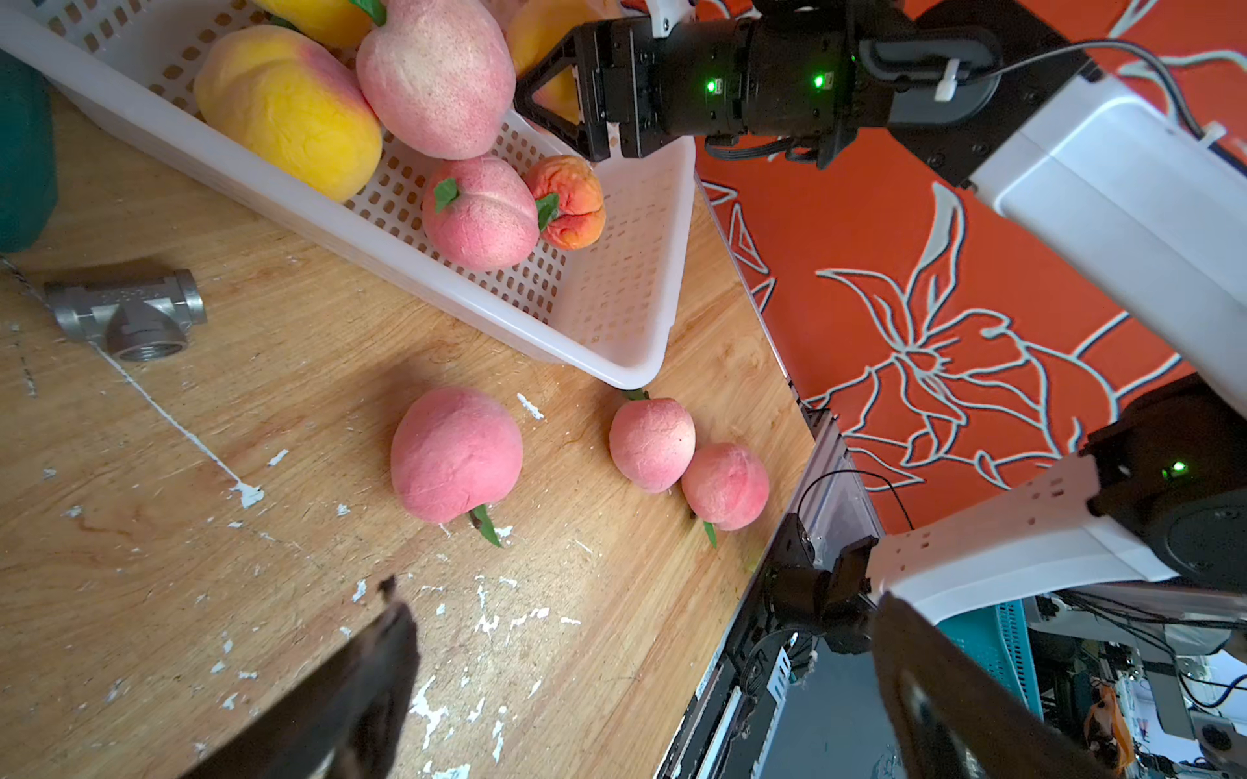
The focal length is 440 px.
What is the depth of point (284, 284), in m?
0.257
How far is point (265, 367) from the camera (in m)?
0.243
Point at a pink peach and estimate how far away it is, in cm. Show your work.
Position in the image: (456, 450)
Endpoints: (428, 392), (476, 506)
Size in pixels = sqrt((476 - 428)^2 + (506 - 392)^2) = 124 px
Physical size ≈ 6.8 cm
Distance from the camera = focal length * physical size / size in pixels = 440 * 6.8 / 124 = 24.1 cm
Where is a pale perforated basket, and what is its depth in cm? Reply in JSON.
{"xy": [582, 309], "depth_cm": 36.9}
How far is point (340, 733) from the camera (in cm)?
7.4
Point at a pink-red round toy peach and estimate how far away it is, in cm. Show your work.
Position in the image: (651, 428)
Endpoints: (651, 400), (651, 493)
Size in pixels = 493 - 400 = 93 px
Physical size ≈ 7.3 cm
Distance from the camera = focal length * physical size / size in pixels = 440 * 7.3 / 93 = 34.5 cm
